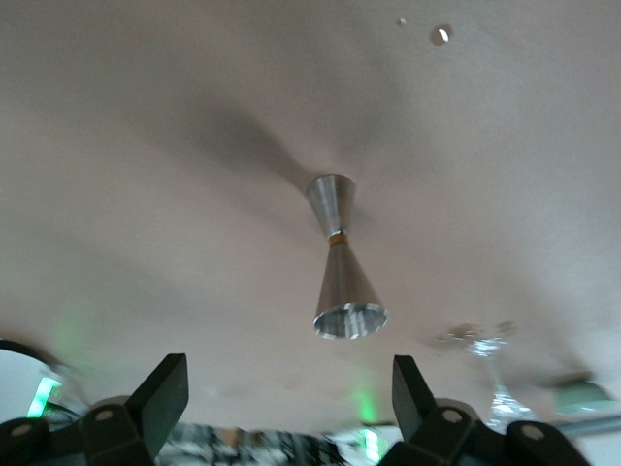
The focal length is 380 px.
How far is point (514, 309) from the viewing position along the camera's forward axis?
53.3 centimetres

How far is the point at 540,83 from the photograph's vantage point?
9.57 inches

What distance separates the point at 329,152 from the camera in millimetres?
273

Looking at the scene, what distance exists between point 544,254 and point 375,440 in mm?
916

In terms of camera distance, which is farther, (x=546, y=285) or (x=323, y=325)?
(x=546, y=285)

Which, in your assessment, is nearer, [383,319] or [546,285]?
[383,319]

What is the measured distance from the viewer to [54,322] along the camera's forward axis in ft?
1.429

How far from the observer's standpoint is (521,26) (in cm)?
21.2

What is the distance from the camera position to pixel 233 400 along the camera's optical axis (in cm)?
76.8

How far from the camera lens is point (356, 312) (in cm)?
24.0

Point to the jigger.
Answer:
[339, 261]

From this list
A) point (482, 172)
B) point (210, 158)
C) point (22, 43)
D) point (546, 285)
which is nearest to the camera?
point (22, 43)

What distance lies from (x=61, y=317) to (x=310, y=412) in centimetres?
65.9

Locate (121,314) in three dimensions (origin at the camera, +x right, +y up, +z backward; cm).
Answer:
(-22.3, -8.9, -43.4)

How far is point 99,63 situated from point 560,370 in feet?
3.281

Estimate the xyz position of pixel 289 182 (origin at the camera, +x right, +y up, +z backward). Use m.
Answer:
(-0.019, 0.043, -0.293)

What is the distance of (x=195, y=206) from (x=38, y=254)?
159mm

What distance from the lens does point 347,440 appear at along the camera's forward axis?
3.806 feet
